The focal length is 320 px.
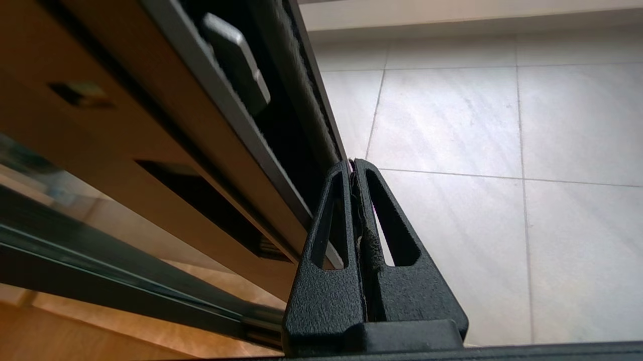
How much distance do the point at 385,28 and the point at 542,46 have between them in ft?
2.61

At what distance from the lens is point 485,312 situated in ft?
3.63

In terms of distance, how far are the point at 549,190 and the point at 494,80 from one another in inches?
23.66

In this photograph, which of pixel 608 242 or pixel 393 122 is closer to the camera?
pixel 608 242

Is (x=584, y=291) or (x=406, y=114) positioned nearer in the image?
(x=584, y=291)

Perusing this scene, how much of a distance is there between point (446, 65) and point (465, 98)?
24.2 centimetres

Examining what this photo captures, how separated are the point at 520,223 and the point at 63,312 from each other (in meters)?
1.89

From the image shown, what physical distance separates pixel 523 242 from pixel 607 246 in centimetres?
25.2

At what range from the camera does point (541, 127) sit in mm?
1374

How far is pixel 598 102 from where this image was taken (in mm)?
1357

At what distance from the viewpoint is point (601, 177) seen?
121.5cm

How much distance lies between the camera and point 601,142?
4.189 feet

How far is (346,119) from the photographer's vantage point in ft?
5.42

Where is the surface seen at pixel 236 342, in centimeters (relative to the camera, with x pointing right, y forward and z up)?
(-30.4, 113.0, -55.8)

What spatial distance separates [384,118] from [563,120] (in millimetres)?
755

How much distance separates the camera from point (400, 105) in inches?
63.52

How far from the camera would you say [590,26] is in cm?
152.3

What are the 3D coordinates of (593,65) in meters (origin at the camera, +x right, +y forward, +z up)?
(1.211, 1.444, 0.529)

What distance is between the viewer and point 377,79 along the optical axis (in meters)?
1.73

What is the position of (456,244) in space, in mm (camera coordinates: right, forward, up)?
(509, 1241, -235)
